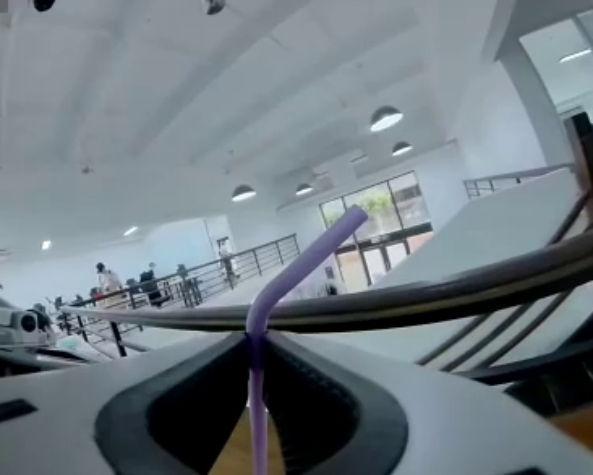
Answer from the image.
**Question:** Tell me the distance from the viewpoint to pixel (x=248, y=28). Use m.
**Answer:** about 2.385 m

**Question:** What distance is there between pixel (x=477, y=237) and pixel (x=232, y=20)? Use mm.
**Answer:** about 3305 mm

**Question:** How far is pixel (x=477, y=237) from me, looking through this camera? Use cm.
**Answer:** about 159.6 cm

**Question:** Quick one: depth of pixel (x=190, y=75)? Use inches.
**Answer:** about 111.2 in

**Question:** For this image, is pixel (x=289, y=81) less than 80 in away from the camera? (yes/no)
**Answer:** no

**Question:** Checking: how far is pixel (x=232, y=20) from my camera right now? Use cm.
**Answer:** about 216.6 cm

